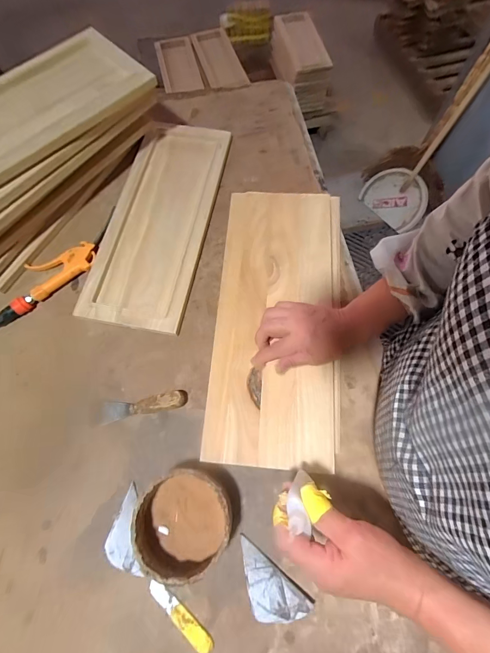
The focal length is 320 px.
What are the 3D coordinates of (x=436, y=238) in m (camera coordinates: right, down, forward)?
(0.206, -0.095, 0.344)

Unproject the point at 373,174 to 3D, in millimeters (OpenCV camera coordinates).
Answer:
(586, -693, 1457)

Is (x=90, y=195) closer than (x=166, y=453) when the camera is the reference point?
No

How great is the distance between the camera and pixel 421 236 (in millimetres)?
352

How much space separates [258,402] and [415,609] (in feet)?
0.841

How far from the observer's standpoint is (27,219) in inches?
21.46

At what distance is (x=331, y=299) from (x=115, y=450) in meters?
0.402

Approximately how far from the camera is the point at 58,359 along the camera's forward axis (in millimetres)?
532

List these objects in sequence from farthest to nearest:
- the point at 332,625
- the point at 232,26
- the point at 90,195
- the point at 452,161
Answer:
the point at 232,26 > the point at 452,161 > the point at 90,195 > the point at 332,625

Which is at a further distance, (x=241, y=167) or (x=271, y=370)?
(x=241, y=167)

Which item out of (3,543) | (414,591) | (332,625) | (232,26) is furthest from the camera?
(232,26)

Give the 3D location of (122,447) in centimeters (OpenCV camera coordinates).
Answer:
(-18.3, 18.1, 47.6)

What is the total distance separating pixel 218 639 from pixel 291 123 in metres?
0.897

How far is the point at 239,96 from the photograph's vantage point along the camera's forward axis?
2.356ft

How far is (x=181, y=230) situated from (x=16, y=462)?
46.6 cm

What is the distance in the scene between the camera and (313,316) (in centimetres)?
43.4

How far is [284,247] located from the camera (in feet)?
1.752

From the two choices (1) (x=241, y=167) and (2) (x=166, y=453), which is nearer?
(2) (x=166, y=453)

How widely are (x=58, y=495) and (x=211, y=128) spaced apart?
74.3 centimetres

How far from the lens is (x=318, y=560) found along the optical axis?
0.280 m

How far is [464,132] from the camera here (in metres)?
1.165

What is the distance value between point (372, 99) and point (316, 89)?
0.326 meters

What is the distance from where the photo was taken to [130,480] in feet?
1.495
